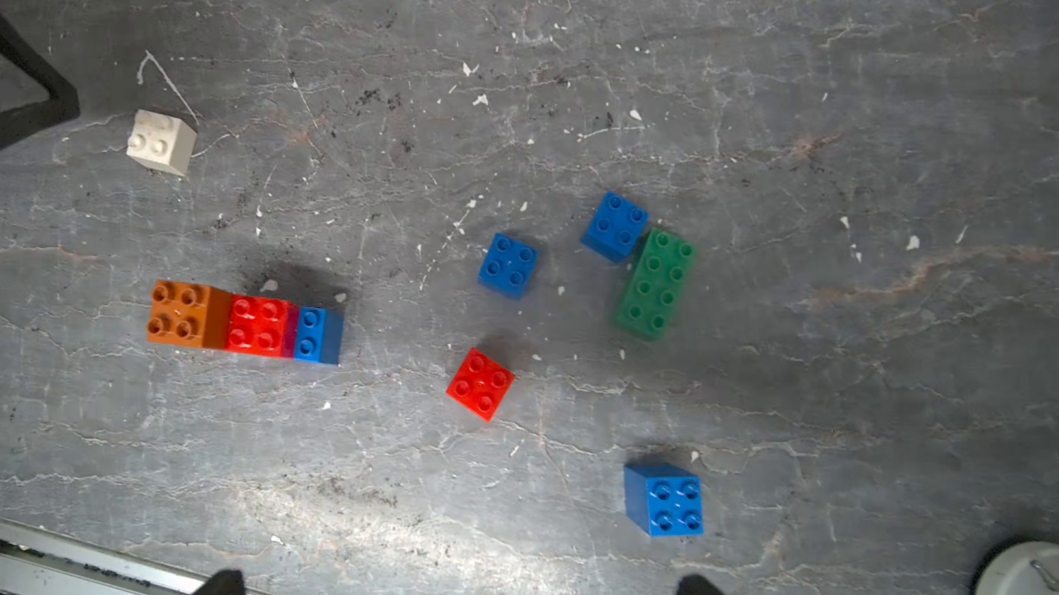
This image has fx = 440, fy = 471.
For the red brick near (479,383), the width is 3.1 cm.
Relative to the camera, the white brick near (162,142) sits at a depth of 30.1 cm.
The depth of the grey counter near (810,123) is 31.1 cm.
